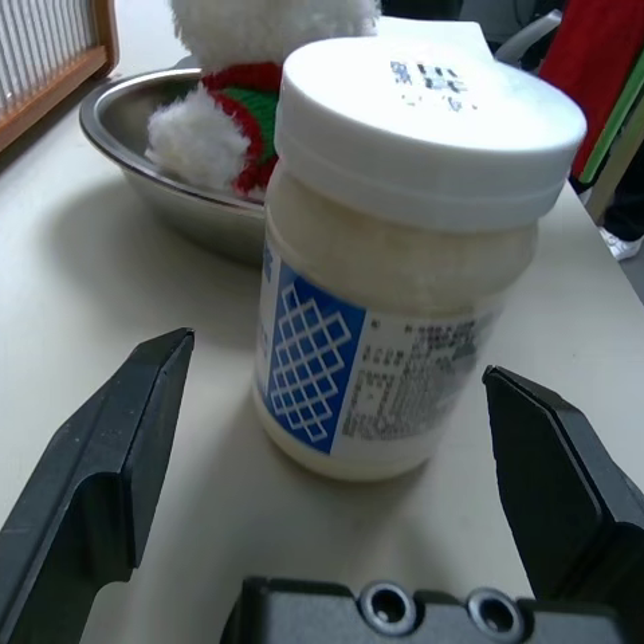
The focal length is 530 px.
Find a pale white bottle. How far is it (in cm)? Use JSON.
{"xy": [425, 153], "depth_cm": 8.4}
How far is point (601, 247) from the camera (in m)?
0.261
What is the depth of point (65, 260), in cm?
21.6
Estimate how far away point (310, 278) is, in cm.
10.7
